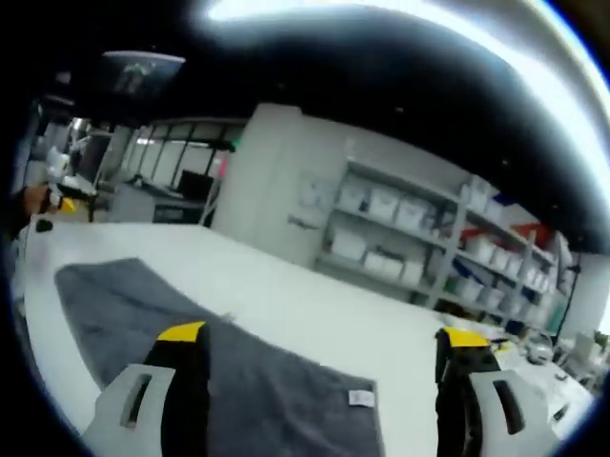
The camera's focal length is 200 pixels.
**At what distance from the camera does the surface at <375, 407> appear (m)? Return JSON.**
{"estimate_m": 0.255}

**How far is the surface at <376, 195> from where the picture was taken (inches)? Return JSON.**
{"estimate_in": 79.8}

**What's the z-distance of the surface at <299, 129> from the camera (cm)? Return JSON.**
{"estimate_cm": 278.9}

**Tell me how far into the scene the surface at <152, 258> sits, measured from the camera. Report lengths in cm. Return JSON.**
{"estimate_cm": 49.3}

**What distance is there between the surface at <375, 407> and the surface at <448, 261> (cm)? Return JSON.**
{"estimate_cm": 217.1}

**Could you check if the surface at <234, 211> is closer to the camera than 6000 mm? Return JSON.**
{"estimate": true}

